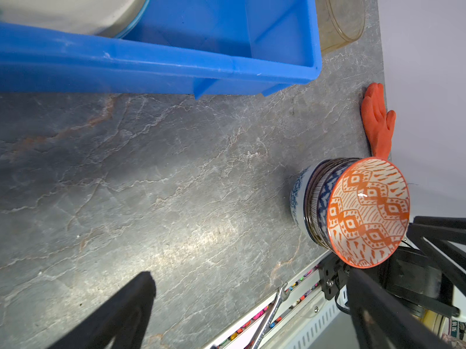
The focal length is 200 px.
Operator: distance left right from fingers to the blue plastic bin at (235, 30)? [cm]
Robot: 1.0 cm to the left
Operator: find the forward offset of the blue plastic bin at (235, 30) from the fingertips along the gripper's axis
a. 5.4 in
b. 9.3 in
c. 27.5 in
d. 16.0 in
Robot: b
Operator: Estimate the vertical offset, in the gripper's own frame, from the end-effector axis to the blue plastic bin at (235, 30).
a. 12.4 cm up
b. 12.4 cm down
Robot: a
